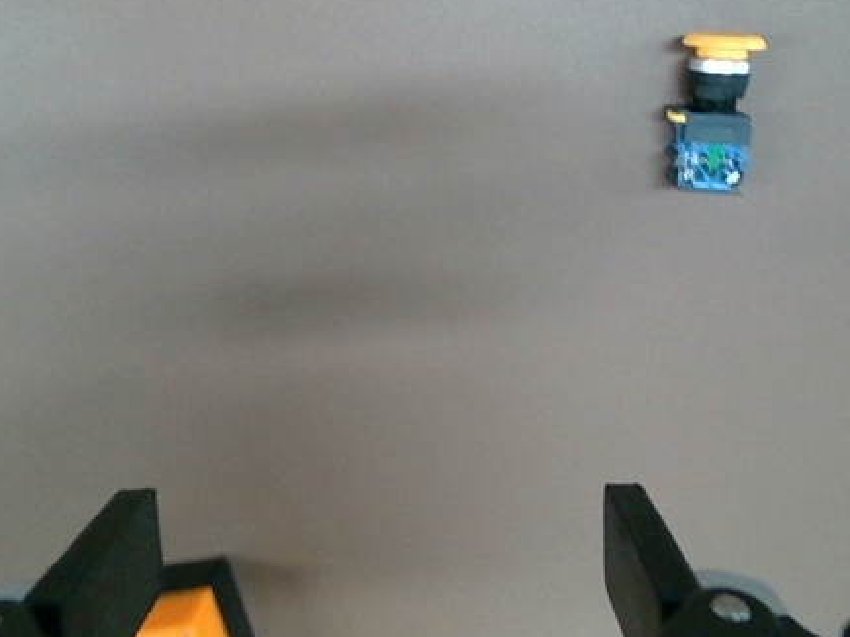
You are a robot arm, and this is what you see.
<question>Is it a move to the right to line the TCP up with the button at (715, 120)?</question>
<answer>yes</answer>
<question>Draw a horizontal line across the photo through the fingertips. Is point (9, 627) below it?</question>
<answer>yes</answer>
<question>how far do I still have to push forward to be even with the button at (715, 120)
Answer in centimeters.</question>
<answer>about 21.9cm</answer>
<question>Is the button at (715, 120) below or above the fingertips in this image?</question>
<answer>above</answer>
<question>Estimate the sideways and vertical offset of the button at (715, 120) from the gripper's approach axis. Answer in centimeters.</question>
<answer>right 15.3cm, up 8.6cm</answer>
